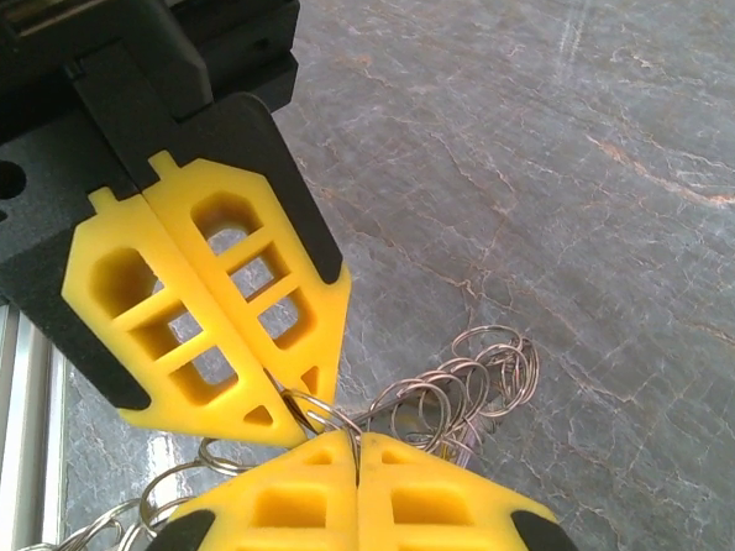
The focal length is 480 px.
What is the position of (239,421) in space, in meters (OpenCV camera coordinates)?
(-0.027, 0.030, 0.100)

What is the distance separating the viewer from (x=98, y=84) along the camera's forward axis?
3.10 inches

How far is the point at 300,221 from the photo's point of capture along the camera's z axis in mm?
97

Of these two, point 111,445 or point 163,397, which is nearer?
point 163,397

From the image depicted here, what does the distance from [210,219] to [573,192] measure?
11.67 inches

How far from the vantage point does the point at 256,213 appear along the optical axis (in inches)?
3.67

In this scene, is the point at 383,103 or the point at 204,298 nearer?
the point at 204,298

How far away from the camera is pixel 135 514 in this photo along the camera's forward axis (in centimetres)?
23.1

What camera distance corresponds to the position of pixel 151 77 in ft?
0.269

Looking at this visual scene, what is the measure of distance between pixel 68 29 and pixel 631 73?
44.8 cm

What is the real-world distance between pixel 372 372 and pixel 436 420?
1.67 inches

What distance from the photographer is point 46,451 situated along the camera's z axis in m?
0.258

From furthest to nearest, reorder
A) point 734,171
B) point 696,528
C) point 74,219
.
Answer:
point 734,171
point 696,528
point 74,219

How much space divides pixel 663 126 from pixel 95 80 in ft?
1.311

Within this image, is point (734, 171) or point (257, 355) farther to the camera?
point (734, 171)

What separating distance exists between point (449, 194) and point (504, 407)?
0.157 meters

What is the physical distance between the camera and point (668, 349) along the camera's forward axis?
25.8cm

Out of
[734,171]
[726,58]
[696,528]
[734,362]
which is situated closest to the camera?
[696,528]

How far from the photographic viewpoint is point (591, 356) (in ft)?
0.853

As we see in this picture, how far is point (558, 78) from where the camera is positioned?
41.3 centimetres

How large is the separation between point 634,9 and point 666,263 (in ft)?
1.052

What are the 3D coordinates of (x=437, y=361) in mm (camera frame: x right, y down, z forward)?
(39, 47, 267)

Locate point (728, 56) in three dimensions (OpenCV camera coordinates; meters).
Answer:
(0.306, -0.186, 0.410)
